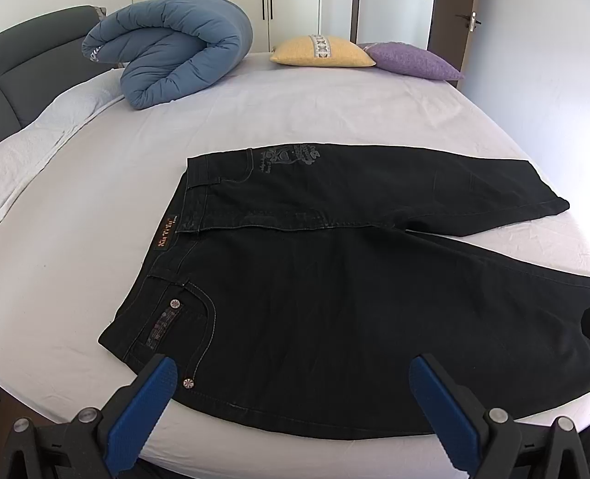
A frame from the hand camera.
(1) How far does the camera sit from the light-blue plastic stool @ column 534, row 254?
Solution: I don't see the light-blue plastic stool anywhere in the frame.
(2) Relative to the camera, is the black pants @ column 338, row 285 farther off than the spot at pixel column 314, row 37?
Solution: No.
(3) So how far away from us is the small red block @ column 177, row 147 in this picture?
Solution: The camera can't see the small red block from here.
